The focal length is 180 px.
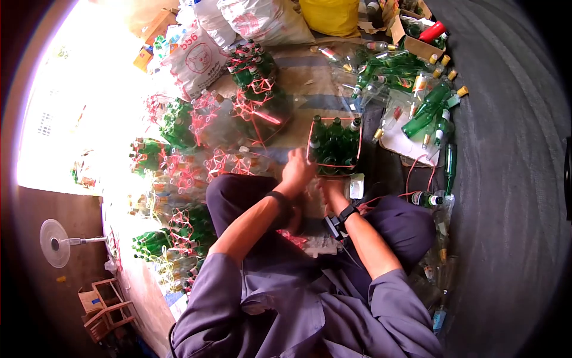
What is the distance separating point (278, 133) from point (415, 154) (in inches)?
26.31

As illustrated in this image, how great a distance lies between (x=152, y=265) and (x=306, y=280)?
4.297 feet

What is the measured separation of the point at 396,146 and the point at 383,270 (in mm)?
643

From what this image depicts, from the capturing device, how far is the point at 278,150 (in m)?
0.862

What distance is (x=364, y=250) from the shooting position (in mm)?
352

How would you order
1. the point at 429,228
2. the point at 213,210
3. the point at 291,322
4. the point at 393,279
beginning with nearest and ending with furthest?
1. the point at 291,322
2. the point at 393,279
3. the point at 429,228
4. the point at 213,210

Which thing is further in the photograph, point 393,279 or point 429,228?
point 429,228

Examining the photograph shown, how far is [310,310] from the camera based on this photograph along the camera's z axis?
0.255m

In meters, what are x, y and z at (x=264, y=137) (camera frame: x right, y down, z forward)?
(-0.151, -0.189, 0.802)

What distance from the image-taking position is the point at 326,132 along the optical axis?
2.234 feet

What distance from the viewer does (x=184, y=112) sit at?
2.676 feet

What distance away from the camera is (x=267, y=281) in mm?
406

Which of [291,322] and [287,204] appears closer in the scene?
[291,322]

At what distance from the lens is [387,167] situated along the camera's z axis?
2.586ft

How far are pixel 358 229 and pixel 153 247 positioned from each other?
1.039 meters

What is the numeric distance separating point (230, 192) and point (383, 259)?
374 mm

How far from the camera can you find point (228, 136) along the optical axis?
0.820 m

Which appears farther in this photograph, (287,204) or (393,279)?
(287,204)

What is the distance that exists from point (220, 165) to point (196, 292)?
0.496 m

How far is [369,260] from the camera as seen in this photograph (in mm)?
336

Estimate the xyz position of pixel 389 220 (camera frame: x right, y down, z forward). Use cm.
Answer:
(22.8, 10.4, 41.2)

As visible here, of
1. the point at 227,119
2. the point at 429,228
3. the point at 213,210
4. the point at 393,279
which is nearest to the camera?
the point at 393,279

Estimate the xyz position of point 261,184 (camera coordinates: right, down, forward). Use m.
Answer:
(-0.099, 0.013, 0.484)
